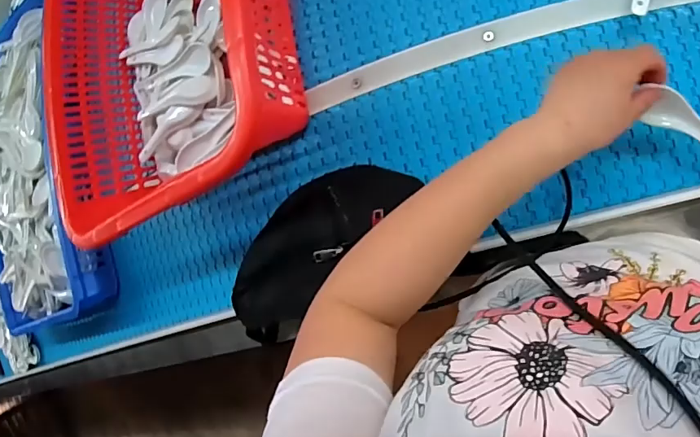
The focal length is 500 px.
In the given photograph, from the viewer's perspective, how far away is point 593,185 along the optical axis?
1.479 ft

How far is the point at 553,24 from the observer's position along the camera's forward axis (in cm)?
45.1

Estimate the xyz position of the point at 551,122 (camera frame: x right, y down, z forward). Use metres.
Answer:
(0.144, -0.073, 0.342)

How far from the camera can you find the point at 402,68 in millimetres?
531

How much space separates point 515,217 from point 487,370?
28.8cm

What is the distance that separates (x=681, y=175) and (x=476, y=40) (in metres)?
0.254

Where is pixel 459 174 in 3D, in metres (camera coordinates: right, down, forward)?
(0.079, -0.032, 0.356)

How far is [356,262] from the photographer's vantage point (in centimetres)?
36.1

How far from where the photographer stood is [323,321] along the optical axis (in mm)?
353

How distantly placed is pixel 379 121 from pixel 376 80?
4.6cm

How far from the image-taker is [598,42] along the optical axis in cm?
43.6

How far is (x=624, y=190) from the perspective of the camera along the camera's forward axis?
439 millimetres

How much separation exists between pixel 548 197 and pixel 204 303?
1.643ft

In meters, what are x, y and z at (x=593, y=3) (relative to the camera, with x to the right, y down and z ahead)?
(0.223, -0.222, 0.424)

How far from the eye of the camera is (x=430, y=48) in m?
0.513

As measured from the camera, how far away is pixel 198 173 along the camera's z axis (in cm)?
45.2
